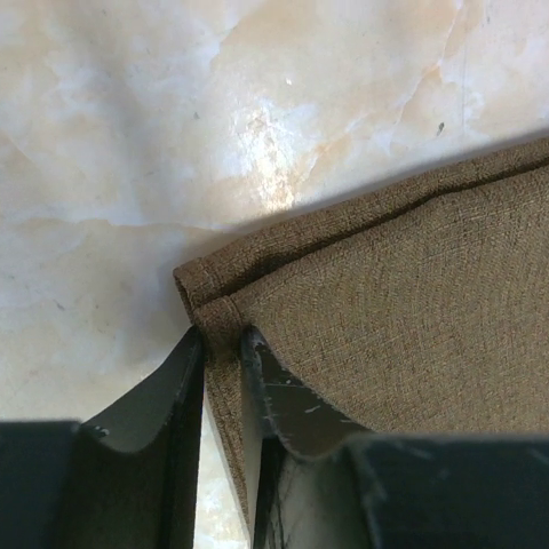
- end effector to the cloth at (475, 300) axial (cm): 2.5
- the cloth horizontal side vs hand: right
